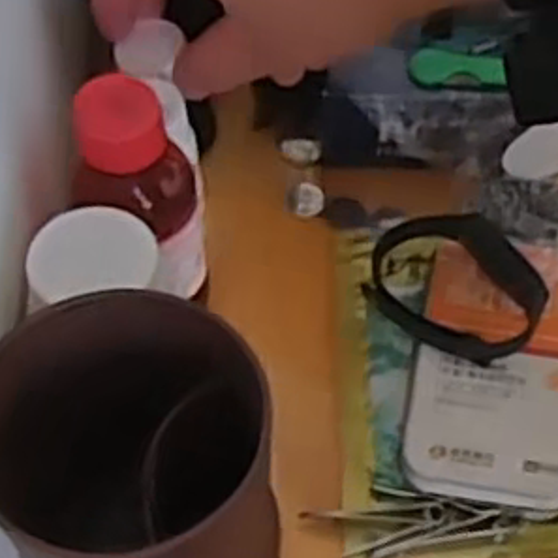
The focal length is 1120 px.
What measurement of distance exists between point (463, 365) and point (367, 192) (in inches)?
4.29

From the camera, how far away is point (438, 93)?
460 mm

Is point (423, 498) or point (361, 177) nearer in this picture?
point (423, 498)

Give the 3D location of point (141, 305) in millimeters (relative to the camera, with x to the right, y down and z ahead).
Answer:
(-39, 8, 327)

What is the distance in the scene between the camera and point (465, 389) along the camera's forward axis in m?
0.405

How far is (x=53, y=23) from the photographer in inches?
18.18

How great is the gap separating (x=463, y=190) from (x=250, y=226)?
89 mm

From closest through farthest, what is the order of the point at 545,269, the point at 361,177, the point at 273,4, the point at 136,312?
the point at 136,312, the point at 273,4, the point at 545,269, the point at 361,177

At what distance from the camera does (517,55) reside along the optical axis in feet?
1.219

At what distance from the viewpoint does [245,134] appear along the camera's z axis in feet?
1.656

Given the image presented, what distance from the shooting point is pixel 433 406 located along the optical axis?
40.0cm

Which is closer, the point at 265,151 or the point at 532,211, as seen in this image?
the point at 532,211

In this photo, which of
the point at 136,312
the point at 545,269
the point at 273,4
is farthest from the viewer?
the point at 545,269

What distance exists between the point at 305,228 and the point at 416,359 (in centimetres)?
8.6

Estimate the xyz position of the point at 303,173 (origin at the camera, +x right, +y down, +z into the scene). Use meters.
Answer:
(0.011, -0.045, 0.495)

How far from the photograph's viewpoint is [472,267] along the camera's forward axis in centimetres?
43.1

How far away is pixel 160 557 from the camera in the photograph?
0.284m

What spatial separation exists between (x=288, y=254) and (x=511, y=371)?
11.2cm

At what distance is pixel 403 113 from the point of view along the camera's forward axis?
1.514 feet

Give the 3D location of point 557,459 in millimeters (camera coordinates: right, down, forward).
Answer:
(99, 64, 389)

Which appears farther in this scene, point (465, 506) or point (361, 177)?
point (361, 177)

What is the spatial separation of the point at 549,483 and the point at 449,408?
0.045m

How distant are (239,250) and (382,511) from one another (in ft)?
0.435
